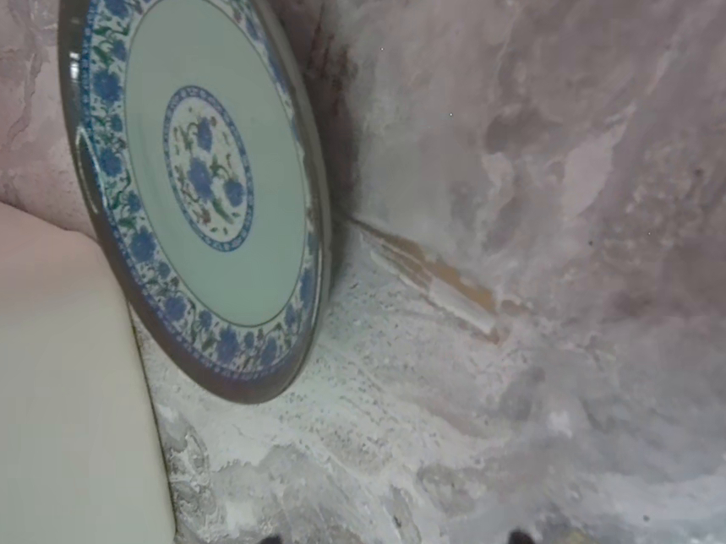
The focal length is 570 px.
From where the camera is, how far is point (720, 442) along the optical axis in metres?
0.106

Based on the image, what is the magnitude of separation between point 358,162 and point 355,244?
0.023 m

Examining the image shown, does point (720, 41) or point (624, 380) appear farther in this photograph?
point (624, 380)

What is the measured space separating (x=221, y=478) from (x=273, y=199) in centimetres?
15.7

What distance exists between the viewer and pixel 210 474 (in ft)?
0.945

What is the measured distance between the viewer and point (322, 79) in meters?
0.151

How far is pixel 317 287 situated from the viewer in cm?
15.0

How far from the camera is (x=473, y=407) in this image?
0.489 feet

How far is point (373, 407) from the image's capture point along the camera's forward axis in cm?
17.9

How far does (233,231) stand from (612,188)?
0.130 m

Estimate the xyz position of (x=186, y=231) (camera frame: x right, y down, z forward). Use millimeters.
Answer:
(-67, -15, 223)

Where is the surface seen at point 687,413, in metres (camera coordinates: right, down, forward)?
(0.063, 0.026, 0.109)

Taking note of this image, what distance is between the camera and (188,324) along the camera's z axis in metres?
0.231

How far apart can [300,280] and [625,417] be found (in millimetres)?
97

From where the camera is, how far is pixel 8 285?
265 mm

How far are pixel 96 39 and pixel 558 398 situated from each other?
0.197 meters

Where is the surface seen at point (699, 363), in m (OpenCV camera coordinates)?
(0.063, 0.016, 0.104)

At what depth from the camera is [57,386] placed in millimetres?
274

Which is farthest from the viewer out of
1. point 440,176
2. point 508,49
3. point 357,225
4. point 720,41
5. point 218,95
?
point 218,95

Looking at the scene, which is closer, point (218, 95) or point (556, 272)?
point (556, 272)

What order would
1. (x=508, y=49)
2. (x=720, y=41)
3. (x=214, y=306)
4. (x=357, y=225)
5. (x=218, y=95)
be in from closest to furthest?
(x=720, y=41) → (x=508, y=49) → (x=357, y=225) → (x=218, y=95) → (x=214, y=306)

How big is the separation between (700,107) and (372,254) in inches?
3.47

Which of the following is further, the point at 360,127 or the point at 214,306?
the point at 214,306
